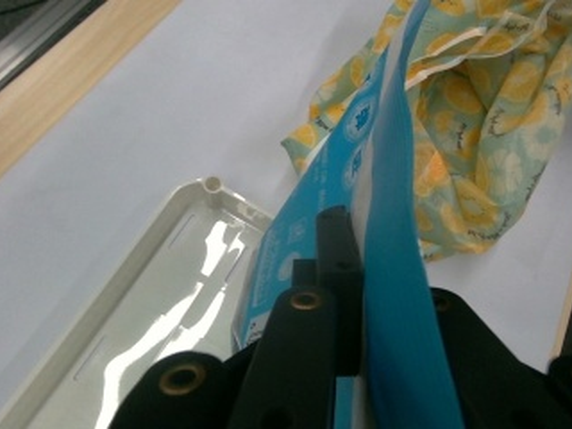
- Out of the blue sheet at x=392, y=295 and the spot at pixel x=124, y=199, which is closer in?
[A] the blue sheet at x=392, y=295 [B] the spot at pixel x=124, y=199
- [A]
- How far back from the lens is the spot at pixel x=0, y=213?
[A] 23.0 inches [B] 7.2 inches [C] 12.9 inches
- [C]
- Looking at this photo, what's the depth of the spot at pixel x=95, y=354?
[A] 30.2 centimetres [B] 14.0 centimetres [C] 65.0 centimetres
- [A]
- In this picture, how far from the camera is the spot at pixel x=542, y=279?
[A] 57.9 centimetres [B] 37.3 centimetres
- [B]
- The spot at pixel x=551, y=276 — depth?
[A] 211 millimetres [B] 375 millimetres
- [B]
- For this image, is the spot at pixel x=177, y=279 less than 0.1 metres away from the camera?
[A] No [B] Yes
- [A]
